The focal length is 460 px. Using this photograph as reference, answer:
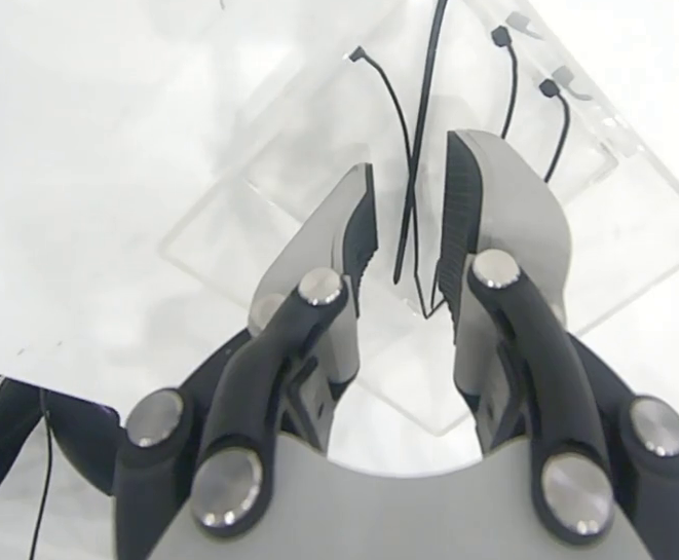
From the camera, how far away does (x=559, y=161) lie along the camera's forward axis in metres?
0.130

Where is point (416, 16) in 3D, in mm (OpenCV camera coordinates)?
(20, -70, 109)

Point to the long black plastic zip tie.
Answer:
(425, 100)

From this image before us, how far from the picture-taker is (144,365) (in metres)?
0.193

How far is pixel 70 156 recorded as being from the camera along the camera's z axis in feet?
0.471

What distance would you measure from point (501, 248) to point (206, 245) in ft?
0.332

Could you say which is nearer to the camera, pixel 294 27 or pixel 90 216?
pixel 294 27

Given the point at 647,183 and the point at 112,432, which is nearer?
the point at 647,183

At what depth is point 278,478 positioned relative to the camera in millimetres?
69

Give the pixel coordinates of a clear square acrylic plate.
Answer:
[641,235]

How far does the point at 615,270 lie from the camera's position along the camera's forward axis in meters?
0.153

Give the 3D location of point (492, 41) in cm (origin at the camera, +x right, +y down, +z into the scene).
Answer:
(4.2, -6.5, 11.0)

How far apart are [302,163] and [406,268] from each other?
0.166 feet

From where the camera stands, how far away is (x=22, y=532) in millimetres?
1541

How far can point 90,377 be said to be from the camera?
0.651ft

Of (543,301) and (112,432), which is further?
(112,432)

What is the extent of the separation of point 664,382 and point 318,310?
6.69 inches

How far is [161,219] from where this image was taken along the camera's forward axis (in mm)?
155

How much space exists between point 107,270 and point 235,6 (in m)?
0.099
